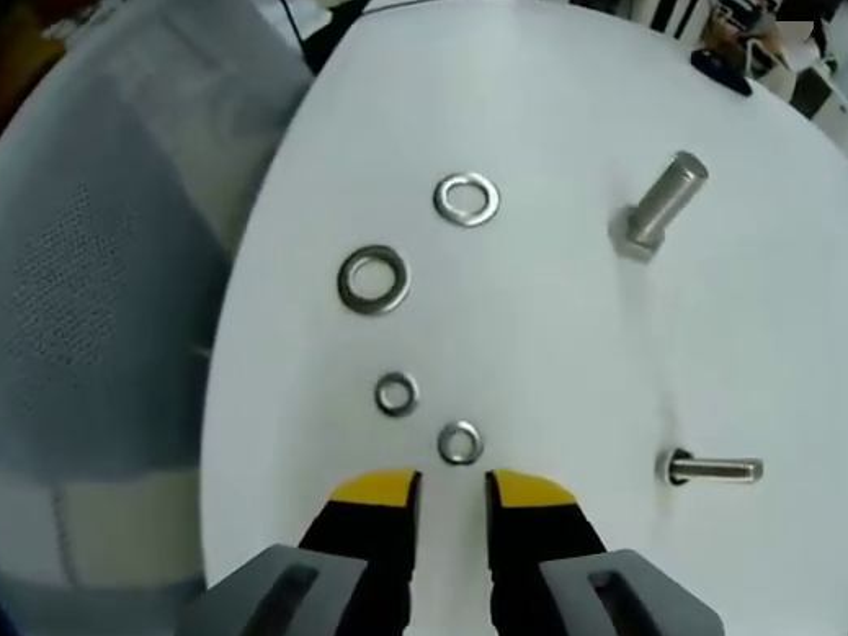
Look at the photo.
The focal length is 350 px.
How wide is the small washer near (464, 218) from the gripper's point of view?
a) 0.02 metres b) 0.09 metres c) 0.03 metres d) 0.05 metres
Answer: c
